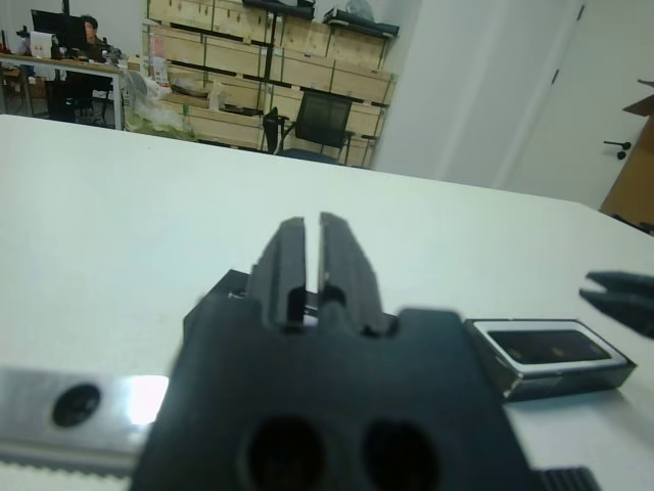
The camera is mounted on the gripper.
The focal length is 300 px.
### ok so the spot at x=622, y=149 and the person seen at x=90, y=30, which one is further away from the camera in this shot
The person seen at x=90, y=30

### ok so the spot at x=66, y=113 and the spot at x=631, y=392, which one is further away from the camera in this shot
The spot at x=66, y=113

### What's the 3D distance the spot at x=529, y=44 to the spot at x=622, y=149?
Approximately 1.12 m

### Q: distance between the spot at x=631, y=392 and the spot at x=475, y=148?
Approximately 3.02 m

### Please report the distance between the lens and the spot at x=475, y=148.
Approximately 2.73 m

### Depth of the spot at x=529, y=44 from the viewer?
Approximately 2.37 m

### In the actual world, the person seen at x=90, y=30 is how far from the spot at x=66, y=113?
Approximately 0.69 m

